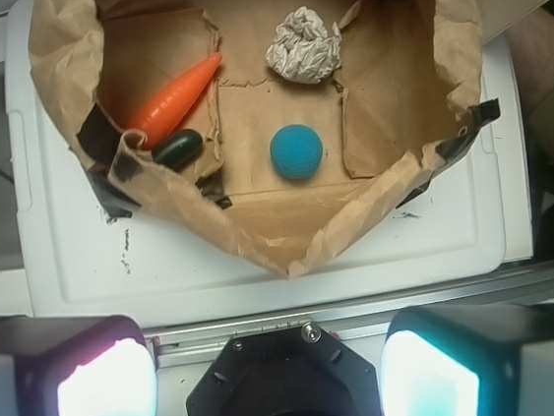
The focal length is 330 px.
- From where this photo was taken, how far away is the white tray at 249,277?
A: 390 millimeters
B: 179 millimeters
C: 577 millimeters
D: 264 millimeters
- D
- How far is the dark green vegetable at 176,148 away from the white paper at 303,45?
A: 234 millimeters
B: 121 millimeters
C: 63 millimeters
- B
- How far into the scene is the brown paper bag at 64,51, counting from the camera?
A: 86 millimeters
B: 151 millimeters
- B
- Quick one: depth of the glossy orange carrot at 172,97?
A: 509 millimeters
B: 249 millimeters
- B
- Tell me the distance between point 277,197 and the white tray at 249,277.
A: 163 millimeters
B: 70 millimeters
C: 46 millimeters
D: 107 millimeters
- B
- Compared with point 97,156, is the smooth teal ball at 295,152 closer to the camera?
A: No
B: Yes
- A
